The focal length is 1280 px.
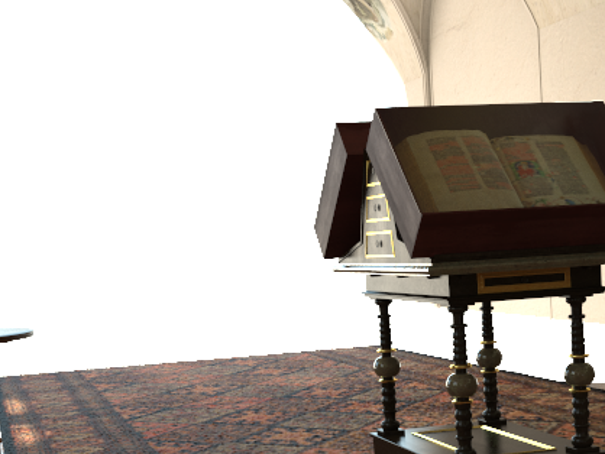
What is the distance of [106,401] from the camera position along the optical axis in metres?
11.4

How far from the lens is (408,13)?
22.9 metres

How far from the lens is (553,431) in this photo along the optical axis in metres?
8.11

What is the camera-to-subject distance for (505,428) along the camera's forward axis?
23.7ft

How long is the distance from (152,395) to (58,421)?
1.54 m

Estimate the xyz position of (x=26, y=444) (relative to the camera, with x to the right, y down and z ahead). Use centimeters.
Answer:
(-194, 154, 901)

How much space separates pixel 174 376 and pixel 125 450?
477 centimetres

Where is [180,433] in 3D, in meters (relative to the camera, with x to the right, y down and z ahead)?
(-0.87, 1.47, 9.10)

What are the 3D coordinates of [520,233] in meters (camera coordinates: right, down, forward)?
(1.02, 0.03, 6.02)

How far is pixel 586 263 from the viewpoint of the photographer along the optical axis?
614cm

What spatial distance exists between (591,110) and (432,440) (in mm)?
1952

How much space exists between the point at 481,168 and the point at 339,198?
1.18 metres

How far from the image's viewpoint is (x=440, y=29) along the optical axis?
22633 millimetres

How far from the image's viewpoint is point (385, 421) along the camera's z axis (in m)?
7.30

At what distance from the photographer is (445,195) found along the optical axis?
5931mm

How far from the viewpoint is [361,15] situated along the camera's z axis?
24.4 m

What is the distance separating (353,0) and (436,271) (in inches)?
737
